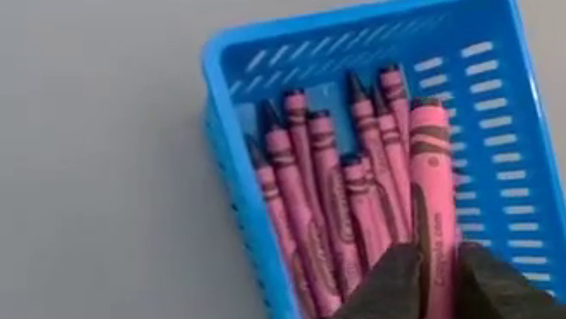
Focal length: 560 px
the spot at pixel column 183, row 264 depth estimate ... 0.196 metres
farther object (the spot at pixel column 487, row 152 | the spot at pixel column 223, row 154) ... the spot at pixel column 487, row 152
the spot at pixel column 259, row 266 depth estimate ... 0.190 metres
lens-to-spot at pixel column 280, row 168 distance ... 0.206 metres
depth to the spot at pixel column 259, row 290 ... 0.205 metres
distance camera to the spot at pixel column 273, row 7 ... 0.215 metres
